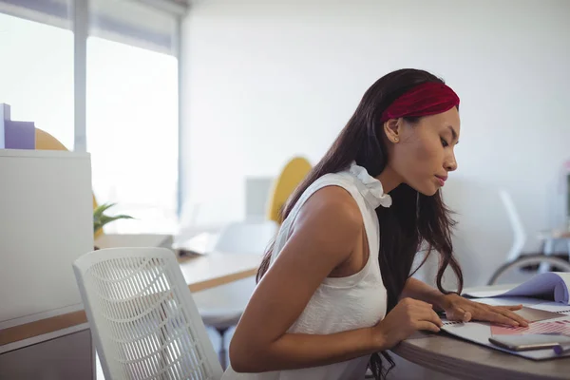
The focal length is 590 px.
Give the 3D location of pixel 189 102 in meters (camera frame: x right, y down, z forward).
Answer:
(-1.14, -1.05, 7.02)

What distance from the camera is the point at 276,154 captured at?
20.9 ft

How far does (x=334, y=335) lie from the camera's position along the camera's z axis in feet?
3.48

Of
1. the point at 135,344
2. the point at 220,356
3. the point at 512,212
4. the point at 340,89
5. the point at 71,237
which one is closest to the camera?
the point at 135,344

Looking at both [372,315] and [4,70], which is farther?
[4,70]

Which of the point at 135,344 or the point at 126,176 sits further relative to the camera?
the point at 126,176

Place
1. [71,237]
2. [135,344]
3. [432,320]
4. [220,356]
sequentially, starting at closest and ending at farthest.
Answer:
[432,320] < [135,344] < [71,237] < [220,356]

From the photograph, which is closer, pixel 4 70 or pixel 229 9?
pixel 4 70

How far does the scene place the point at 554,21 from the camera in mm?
4863

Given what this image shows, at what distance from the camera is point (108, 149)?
19.6ft

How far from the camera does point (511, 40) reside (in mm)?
5023

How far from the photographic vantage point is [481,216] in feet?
16.8

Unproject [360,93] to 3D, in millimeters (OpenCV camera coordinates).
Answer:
(746, -952, 5828)

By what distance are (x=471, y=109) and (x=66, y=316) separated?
4321 millimetres

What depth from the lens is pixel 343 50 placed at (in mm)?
5945

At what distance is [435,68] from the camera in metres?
5.31

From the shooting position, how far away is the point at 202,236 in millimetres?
6973

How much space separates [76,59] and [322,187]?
5104 mm

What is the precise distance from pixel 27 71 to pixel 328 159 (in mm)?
4554

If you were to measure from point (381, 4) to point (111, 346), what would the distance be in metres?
5.13

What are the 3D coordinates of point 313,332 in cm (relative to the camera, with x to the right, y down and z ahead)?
(5, 27, 111)

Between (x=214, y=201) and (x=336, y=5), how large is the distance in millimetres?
2557

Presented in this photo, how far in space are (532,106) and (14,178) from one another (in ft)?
14.6
